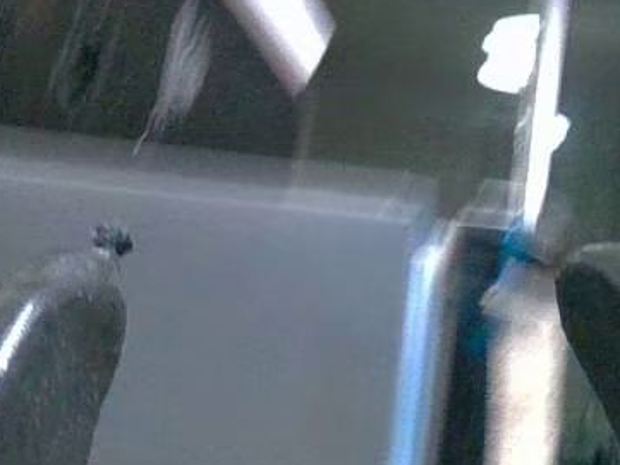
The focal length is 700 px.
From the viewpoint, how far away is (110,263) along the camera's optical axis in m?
0.10

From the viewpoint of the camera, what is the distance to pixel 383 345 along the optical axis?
0.22m

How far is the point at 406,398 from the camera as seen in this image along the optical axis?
0.728ft

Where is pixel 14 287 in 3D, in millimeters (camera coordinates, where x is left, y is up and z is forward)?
(33, -6, 77)

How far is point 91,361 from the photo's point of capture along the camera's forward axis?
0.09 metres

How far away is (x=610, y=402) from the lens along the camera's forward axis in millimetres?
90

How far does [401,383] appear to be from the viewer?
0.729ft

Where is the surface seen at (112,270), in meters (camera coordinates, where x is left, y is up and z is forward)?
(0.027, -0.005, 0.094)

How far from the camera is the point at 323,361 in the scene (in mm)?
225

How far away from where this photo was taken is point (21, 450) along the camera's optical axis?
0.07 m

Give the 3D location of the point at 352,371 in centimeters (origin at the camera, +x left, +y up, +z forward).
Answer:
(-1.4, -4.4, 22.4)

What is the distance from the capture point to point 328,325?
0.23 meters
